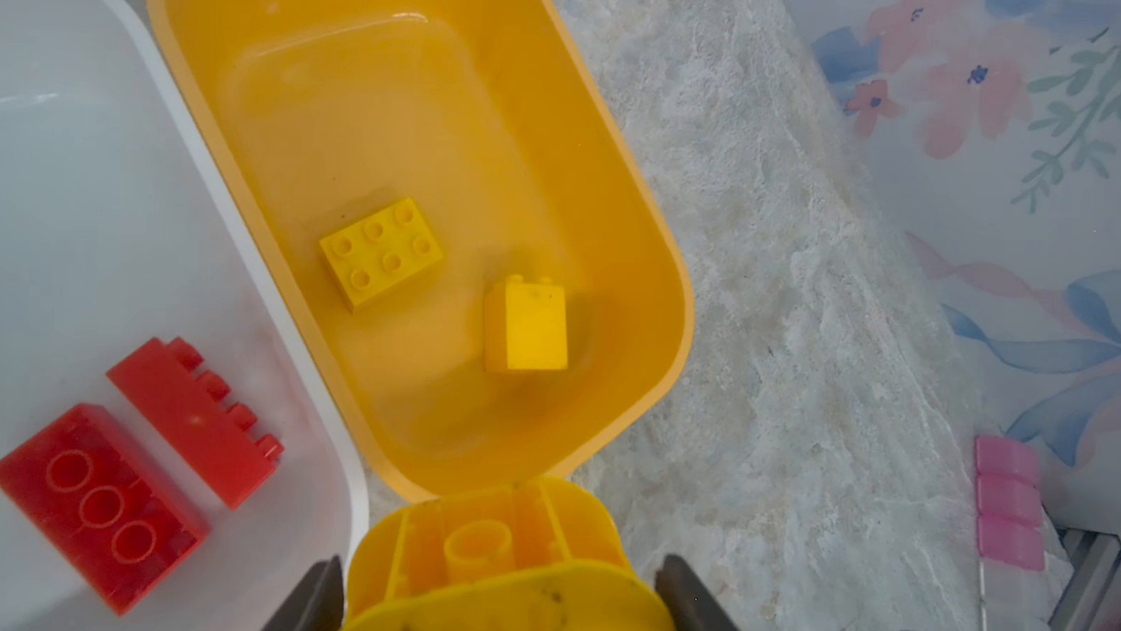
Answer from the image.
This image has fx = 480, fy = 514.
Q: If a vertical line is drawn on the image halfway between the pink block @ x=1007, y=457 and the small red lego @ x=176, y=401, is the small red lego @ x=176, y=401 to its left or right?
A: left
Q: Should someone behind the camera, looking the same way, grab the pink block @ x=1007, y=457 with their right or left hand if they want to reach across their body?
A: left
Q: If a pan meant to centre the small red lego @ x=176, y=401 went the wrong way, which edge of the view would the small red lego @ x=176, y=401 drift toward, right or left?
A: left
